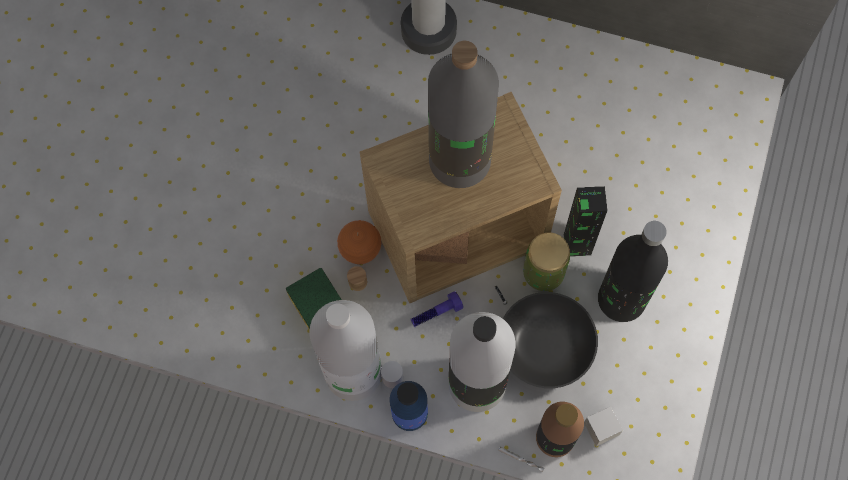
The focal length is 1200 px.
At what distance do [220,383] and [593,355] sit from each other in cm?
56.7

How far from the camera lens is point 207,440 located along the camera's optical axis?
2.419 meters

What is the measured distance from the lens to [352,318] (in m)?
1.566

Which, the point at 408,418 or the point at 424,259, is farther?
the point at 424,259

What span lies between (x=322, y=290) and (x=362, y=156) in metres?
0.250

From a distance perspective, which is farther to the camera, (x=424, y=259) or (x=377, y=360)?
(x=424, y=259)

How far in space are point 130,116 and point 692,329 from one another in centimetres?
97.3

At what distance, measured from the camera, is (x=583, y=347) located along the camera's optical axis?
1.826 metres

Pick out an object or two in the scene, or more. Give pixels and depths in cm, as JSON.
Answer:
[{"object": "block", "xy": [603, 426], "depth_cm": 175.8}, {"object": "bowl", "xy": [551, 339], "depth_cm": 184.1}]

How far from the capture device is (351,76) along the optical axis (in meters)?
2.005

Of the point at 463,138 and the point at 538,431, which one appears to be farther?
the point at 538,431

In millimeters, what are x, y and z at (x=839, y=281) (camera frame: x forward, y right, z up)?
(2520, 874, -87)

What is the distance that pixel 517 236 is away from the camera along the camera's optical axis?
1.890 metres

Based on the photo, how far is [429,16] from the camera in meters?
1.935

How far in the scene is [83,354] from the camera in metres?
2.483

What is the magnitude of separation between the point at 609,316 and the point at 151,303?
71.3 cm

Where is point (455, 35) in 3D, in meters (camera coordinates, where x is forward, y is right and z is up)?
(2.017, 0.053, 0.344)

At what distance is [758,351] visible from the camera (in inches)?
97.25
